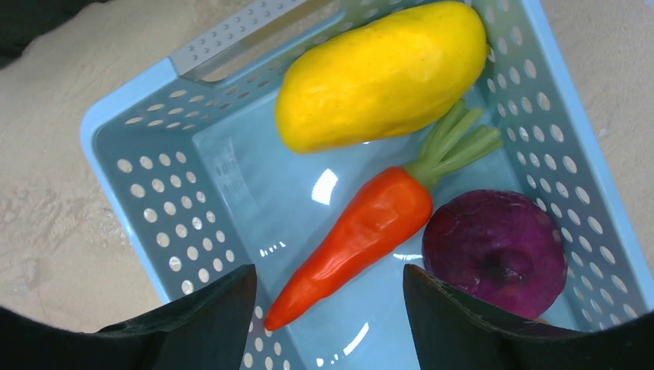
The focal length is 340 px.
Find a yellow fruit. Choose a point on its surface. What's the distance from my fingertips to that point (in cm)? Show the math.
Where the fingertips would meet: at (327, 271), depth ~ 14.6 cm
Yellow fruit: at (378, 81), depth ~ 15.9 cm
Forward = object depth - fingertip depth = 15.9 - 14.6 = 1.3 cm
Right of the fingertips ~ 2.4 cm
Down from the fingertips ~ -8.7 cm
Straight-line distance = sqrt(forward**2 + right**2 + down**2) = sqrt(1.3**2 + 2.4**2 + (-8.7)**2) = 9.1 cm
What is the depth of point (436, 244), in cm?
18.6
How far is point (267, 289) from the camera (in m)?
0.251
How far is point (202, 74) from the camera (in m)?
0.158
